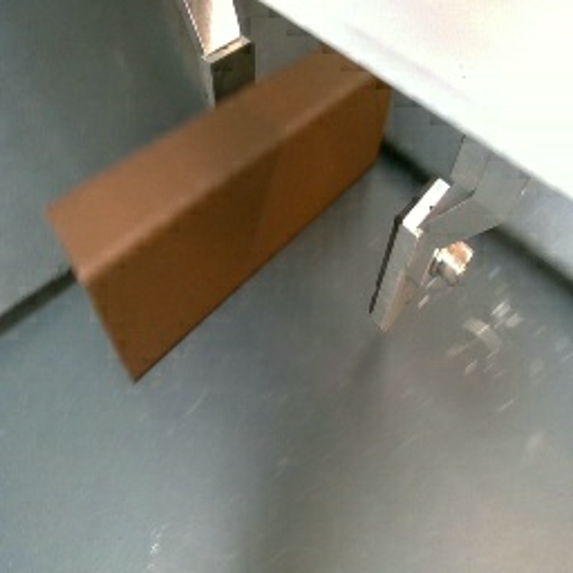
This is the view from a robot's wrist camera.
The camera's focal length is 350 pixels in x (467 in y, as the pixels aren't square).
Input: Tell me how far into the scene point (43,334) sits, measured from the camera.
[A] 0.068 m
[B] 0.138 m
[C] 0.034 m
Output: B
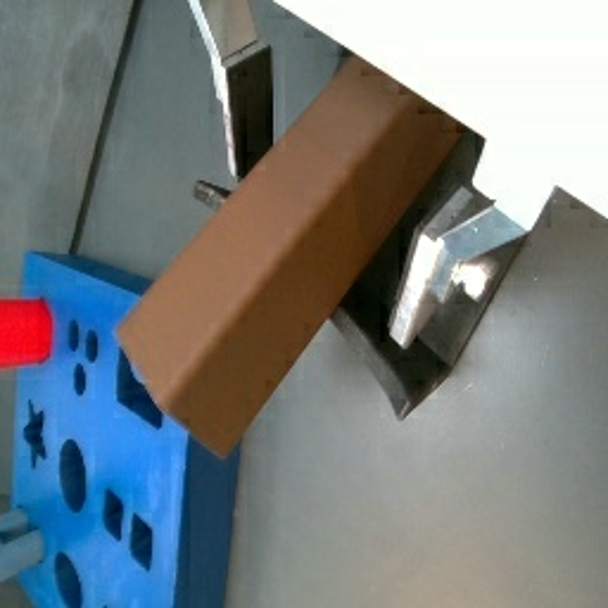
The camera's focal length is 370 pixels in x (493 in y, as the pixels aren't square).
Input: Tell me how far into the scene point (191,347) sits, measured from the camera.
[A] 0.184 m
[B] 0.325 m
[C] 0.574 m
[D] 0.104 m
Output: D
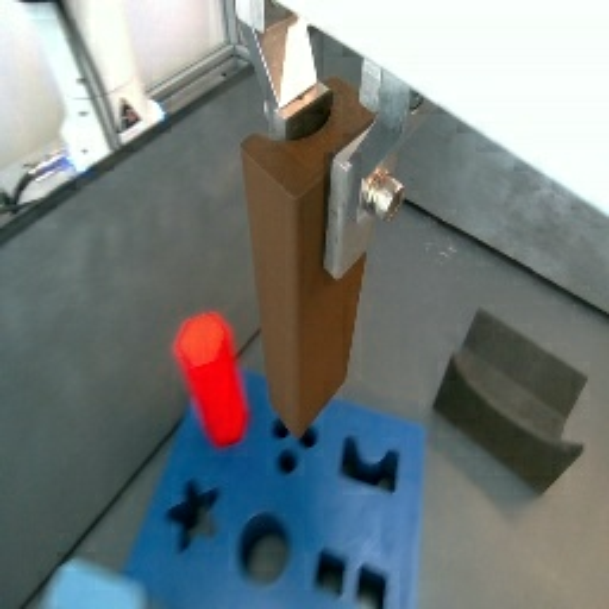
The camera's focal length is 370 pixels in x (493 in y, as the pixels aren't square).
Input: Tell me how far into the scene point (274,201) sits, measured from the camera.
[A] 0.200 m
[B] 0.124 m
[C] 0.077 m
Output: B
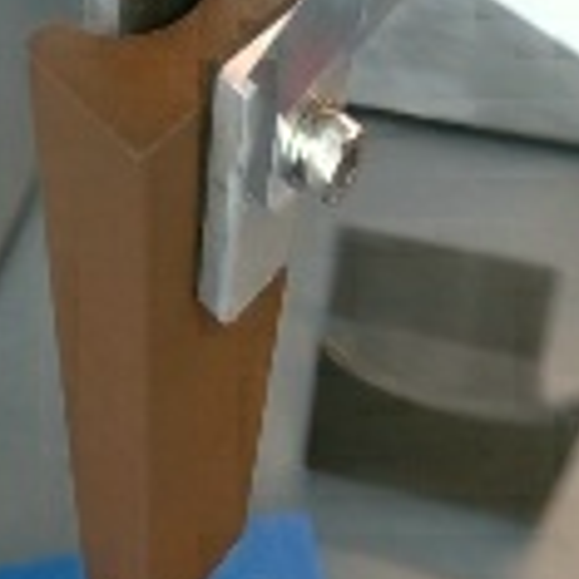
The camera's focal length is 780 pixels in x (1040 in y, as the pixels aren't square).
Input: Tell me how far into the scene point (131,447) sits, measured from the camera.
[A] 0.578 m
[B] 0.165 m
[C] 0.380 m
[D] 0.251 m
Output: B
